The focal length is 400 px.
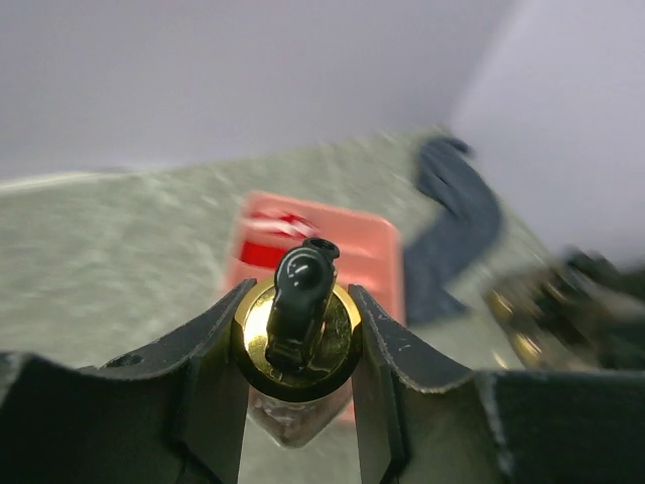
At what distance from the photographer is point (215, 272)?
1.957 ft

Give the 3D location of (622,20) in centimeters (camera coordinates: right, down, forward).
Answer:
(48.7, -36.2, 63.3)

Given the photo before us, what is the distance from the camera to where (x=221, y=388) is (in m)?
0.093

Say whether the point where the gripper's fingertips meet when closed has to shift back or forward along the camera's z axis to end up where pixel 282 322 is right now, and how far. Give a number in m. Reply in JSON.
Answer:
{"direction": "back", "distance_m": 0.045}

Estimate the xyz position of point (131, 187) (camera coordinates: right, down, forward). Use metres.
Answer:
(-0.315, -0.096, 0.652)

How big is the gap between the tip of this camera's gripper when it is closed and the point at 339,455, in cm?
42.0

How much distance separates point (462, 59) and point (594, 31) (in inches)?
8.86

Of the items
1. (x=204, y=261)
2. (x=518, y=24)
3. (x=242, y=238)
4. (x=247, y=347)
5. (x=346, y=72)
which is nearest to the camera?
(x=247, y=347)

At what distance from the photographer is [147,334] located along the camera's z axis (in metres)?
0.521

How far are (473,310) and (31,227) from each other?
70.0cm

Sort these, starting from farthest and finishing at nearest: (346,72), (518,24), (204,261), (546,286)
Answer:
1. (518,24)
2. (346,72)
3. (546,286)
4. (204,261)

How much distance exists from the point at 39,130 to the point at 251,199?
0.316 m

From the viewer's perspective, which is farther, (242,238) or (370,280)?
(370,280)

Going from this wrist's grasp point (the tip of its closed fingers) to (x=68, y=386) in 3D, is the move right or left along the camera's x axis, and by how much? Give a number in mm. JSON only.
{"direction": "left", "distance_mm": 22}

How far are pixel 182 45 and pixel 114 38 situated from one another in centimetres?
8.6

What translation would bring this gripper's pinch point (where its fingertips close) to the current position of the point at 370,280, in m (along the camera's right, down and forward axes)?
(0.083, 0.039, 0.474)

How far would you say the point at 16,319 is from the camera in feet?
1.624

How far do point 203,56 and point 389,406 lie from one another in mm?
620

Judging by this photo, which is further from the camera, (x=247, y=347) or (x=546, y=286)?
(x=546, y=286)

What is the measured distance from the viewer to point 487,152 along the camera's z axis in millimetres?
914

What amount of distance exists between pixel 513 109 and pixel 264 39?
1.800 feet

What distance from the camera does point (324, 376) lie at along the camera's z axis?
11.0 centimetres

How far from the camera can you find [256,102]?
2.225ft

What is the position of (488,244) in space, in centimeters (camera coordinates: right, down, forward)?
(31.7, 0.0, 74.5)

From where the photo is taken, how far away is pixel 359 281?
0.638 meters

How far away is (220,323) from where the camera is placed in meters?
0.099

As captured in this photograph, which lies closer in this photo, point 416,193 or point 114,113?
point 114,113
